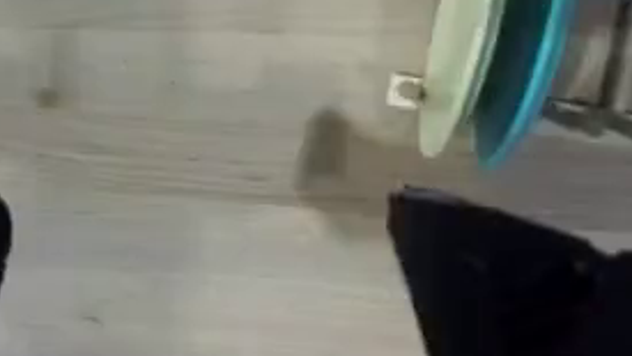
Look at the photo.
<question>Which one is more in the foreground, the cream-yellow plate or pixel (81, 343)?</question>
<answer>the cream-yellow plate</answer>
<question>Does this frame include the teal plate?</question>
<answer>yes</answer>
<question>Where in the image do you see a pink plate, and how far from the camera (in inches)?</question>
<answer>not in view</answer>
